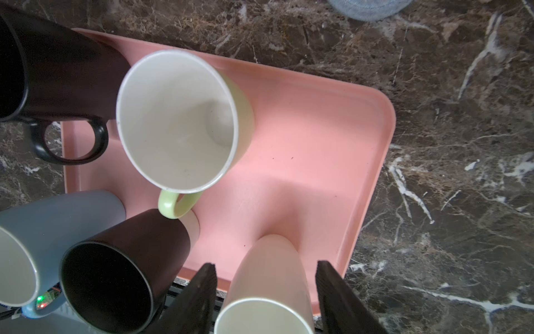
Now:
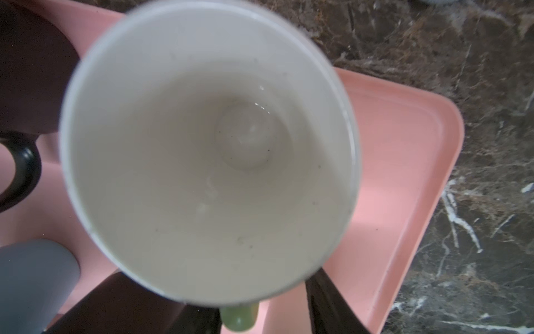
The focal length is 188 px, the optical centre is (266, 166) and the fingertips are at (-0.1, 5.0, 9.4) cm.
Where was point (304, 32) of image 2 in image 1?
[272, 48]
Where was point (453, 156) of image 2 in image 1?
[389, 137]
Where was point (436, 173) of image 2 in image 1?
[379, 150]
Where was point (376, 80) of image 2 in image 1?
[324, 78]
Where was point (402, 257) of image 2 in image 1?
[357, 221]
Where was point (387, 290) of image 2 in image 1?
[346, 250]
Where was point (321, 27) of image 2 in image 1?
[285, 43]
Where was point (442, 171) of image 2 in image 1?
[382, 149]
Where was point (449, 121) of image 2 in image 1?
[384, 108]
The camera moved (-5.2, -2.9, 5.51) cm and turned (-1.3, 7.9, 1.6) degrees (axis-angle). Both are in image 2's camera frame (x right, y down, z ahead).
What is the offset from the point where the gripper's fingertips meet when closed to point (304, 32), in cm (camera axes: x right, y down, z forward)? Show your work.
In image 1: (272, 48)
Lens distortion: small
With the camera's turn undone = (272, 48) rotated by (1.3, -7.9, -1.6) degrees = (242, 41)
Parallax in x = 242 - 304 = -62 px
Pixels from centre = 242 - 266 = -24 px
Depth = (focal length * move right - pixels from centre * move ahead) / parallax = (188 * (-5.2) - (-24) * 5.51) / (-62) = (-977.6 - (-132.24)) / (-62) = -845.36 / (-62) = 13.6 cm
Right of the camera ~ 2.7 cm
Down from the camera ~ -9.1 cm
Offset = (right, down, depth) - fingertips = (2.7, -9.1, 13.6) - (-0.1, 5.0, 9.4) = (2.8, -14.1, 4.2) cm
Would closing now pinch that exact spot? no
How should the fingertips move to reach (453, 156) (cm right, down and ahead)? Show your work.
In image 1: (389, 137)
Lens distortion: small
With the camera's turn undone = (389, 137) rotated by (1.3, -7.9, -1.6) degrees = (354, 132)
Parallax in x = 354 - 453 = -99 px
Pixels from centre = 354 - 266 = 88 px
Depth = (focal length * move right - pixels from centre * move ahead) / parallax = (188 * (-5.2) - 88 * 5.51) / (-99) = (-977.6 - 484.88) / (-99) = -1462.48 / (-99) = 14.8 cm
Right of the camera = (x - centre x) * depth / focal length = (453 - 266) * 14.8 / 188 = 14.7 cm
Down from the camera = (y - centre y) * depth / focal length = (156 - 166) * 14.8 / 188 = -0.8 cm
Offset = (right, down, depth) - fingertips = (14.7, -0.8, 14.8) - (-0.1, 5.0, 9.4) = (14.8, -5.8, 5.4) cm
Would closing now pinch that exact spot? no
